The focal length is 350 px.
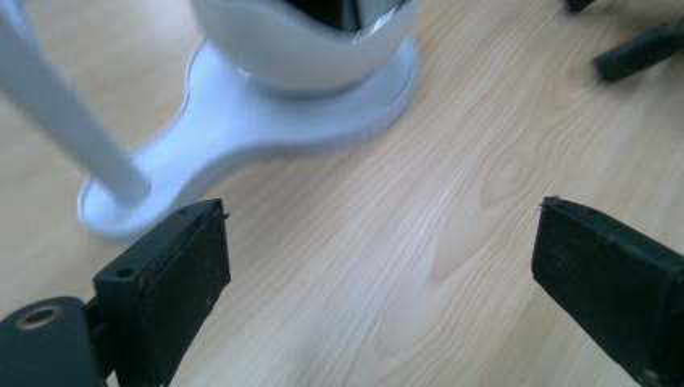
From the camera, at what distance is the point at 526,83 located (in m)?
0.25

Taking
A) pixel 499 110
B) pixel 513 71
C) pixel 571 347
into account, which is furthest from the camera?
pixel 513 71

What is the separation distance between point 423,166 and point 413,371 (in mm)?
114

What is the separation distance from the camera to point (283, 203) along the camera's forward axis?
20.3 centimetres

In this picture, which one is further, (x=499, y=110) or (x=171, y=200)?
(x=499, y=110)

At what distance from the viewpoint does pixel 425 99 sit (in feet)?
0.81

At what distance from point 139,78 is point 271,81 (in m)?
0.14

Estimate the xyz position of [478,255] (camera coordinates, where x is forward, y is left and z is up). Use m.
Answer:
(0.181, -0.070, -0.032)

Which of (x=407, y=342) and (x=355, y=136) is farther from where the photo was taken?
(x=355, y=136)

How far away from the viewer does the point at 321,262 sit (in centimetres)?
18.2

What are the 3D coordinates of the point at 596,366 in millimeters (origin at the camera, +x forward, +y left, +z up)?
(150, -109, -75)

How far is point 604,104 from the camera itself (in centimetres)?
23.8

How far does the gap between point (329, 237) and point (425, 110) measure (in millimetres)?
116

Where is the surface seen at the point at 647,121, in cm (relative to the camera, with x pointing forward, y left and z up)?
(22.8, -20.0, 4.7)

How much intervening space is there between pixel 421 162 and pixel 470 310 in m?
0.09

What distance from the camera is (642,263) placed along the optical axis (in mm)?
64

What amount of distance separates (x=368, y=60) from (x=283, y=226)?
103 millimetres

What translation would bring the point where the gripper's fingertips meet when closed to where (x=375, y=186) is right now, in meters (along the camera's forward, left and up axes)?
(0.094, -0.010, 0.012)

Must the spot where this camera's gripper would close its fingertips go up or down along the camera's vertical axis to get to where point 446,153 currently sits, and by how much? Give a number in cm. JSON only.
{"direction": "up", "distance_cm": 3.2}

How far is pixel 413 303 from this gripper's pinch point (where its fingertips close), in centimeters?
7.6

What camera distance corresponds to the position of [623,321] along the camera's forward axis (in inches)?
2.74

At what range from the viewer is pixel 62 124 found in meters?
0.15

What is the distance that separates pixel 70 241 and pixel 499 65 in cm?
30.8

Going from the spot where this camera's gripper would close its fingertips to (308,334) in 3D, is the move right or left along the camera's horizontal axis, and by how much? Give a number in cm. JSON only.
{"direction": "left", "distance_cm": 2.5}

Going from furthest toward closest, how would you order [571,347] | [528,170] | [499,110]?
[499,110]
[528,170]
[571,347]

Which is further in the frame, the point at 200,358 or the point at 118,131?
the point at 118,131

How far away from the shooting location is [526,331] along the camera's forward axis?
159 mm
